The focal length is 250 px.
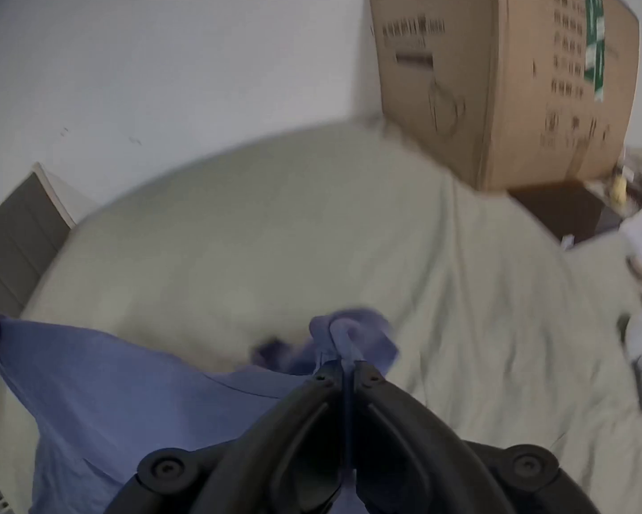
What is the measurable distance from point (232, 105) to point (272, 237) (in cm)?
64.6

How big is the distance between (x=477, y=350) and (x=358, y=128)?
2.294ft

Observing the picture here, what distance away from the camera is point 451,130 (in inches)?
16.46

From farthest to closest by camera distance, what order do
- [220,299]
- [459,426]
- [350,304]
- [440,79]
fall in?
[440,79], [220,299], [350,304], [459,426]

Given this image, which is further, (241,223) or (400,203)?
(241,223)

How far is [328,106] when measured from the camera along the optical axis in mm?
797

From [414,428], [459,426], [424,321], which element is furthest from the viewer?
[424,321]

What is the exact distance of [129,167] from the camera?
0.811 meters

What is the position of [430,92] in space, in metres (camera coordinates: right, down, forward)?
(0.232, -0.367, 0.450)

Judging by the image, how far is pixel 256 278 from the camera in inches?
13.46

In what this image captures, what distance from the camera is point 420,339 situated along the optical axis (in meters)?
0.236

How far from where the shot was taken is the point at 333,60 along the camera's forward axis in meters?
0.686

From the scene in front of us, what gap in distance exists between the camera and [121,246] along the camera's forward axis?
51.3cm

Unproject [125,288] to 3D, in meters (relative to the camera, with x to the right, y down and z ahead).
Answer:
(-0.377, 0.057, 0.394)

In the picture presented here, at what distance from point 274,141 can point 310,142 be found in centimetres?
15.1

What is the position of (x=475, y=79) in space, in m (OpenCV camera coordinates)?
(0.241, -0.290, 0.293)

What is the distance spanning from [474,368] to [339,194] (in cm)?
35.4

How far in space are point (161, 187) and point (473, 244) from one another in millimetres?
885

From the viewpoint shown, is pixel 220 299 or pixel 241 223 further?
pixel 241 223

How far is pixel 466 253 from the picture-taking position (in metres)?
0.299

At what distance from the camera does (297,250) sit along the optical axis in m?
0.365

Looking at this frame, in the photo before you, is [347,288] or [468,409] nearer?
[468,409]

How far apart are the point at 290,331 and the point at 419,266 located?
0.175m
